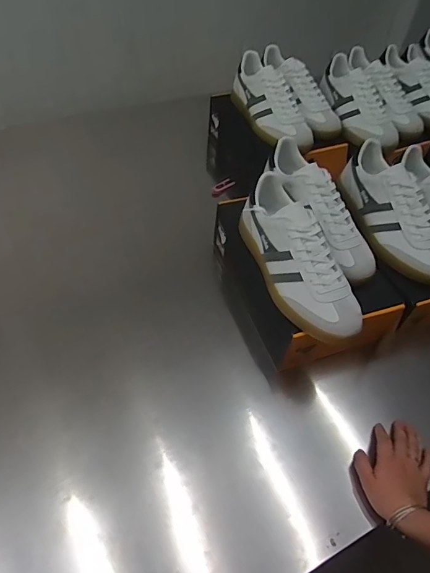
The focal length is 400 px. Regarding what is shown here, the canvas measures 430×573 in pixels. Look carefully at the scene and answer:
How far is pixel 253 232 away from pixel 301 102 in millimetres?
447

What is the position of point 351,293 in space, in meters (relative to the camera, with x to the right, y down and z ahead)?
(0.196, 0.012, 0.571)

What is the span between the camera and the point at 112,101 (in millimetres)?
1396

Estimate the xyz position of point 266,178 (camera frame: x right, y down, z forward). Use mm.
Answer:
(82, -170, 638)

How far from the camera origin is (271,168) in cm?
71.8

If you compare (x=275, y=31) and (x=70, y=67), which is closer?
(x=275, y=31)

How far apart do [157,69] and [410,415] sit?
1612mm

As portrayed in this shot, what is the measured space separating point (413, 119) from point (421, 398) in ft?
3.527

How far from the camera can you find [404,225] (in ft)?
2.217

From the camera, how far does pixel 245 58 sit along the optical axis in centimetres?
97.5

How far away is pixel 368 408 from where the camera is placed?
168.0cm

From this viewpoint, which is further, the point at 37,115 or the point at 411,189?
the point at 37,115

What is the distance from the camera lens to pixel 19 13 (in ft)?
4.303

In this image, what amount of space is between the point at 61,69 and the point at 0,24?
0.681 feet

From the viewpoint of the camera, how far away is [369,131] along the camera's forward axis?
0.913 m

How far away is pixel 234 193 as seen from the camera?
1.120 metres

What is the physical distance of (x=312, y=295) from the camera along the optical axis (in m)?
0.557

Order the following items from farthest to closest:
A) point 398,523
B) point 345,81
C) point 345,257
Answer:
point 345,81 → point 345,257 → point 398,523

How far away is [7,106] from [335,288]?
135.8 cm

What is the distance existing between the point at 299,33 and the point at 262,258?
693 millimetres

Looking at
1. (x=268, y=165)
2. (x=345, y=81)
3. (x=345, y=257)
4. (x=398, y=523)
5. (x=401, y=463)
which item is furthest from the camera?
(x=345, y=81)

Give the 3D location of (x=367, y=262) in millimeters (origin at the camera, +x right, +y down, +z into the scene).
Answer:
(244, -37, 636)
